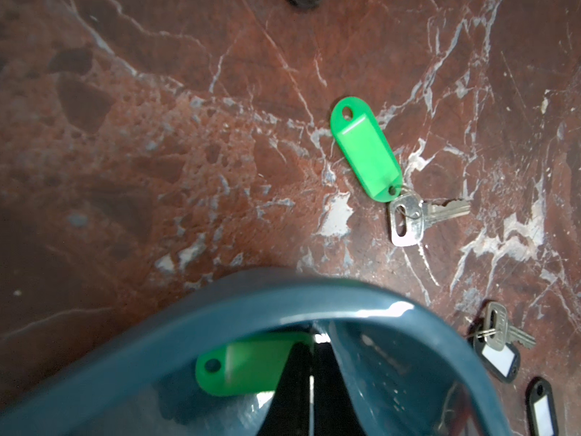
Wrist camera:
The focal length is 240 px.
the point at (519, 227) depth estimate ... 13.9 centimeters.
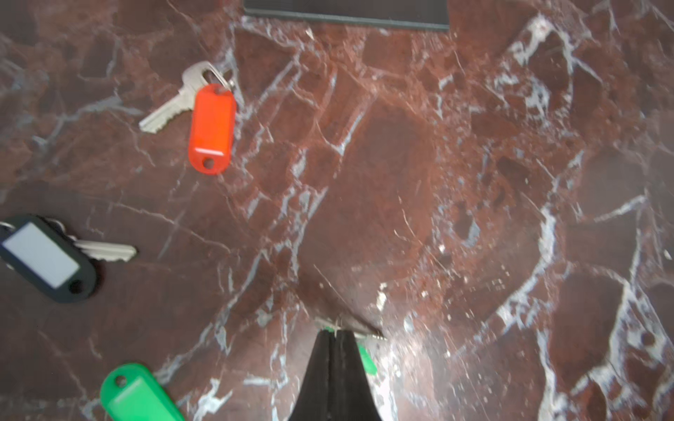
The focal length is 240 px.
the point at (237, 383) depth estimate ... 12.8 centimeters.
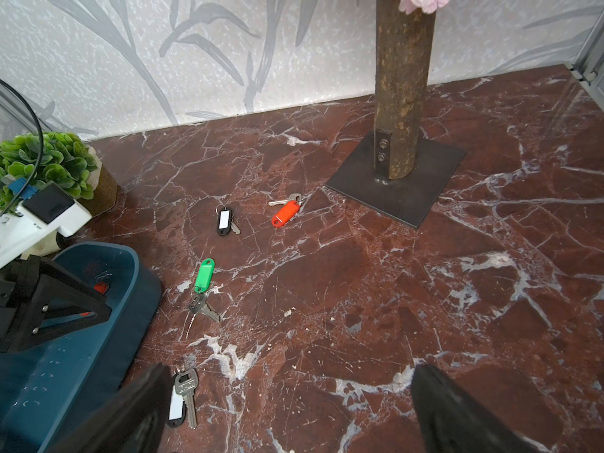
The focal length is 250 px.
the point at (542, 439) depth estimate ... 20.8 centimeters.
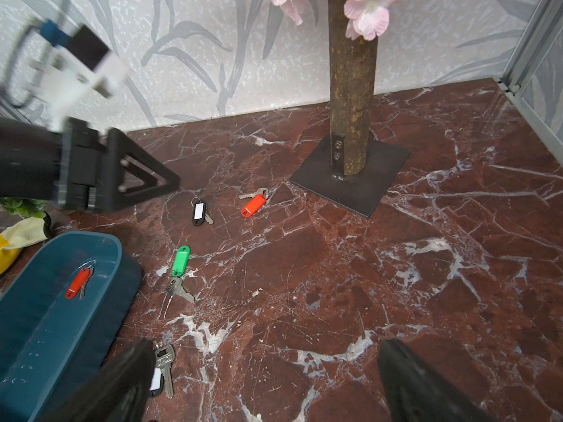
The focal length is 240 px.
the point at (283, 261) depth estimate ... 33.3 centimeters.
